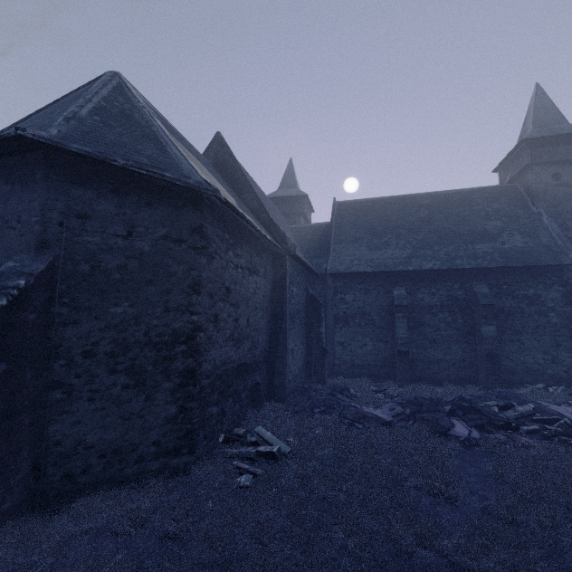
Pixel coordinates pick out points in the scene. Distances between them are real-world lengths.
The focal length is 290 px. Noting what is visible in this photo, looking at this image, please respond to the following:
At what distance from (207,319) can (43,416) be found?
12.3 ft

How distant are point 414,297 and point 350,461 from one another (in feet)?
39.7

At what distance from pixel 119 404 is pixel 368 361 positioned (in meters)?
14.5

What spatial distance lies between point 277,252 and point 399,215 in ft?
38.4

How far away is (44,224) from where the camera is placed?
588 centimetres

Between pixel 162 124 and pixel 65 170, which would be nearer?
pixel 65 170

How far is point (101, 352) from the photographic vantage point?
619cm

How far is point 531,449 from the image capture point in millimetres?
8594

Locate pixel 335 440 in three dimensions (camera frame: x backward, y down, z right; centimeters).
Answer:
(-841, 449, 144)

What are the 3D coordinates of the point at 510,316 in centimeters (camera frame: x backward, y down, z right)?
(-1597, 168, 1239)

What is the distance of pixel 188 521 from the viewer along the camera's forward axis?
5313mm

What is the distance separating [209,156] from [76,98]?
7.67 metres

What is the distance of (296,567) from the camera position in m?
4.03

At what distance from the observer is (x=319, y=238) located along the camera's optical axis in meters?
22.2

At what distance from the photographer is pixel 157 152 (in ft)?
24.9

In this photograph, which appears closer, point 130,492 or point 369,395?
point 130,492

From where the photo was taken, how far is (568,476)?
21.1 feet

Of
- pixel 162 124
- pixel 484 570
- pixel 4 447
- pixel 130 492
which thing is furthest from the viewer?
pixel 162 124

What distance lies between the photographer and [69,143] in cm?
577

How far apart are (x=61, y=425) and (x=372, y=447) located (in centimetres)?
771

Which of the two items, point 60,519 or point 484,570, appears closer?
point 484,570

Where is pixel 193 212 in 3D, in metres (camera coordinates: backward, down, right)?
(-7.58, -1.93, -2.42)

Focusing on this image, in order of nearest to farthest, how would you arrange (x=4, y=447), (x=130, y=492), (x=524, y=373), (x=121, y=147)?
(x=4, y=447)
(x=130, y=492)
(x=121, y=147)
(x=524, y=373)
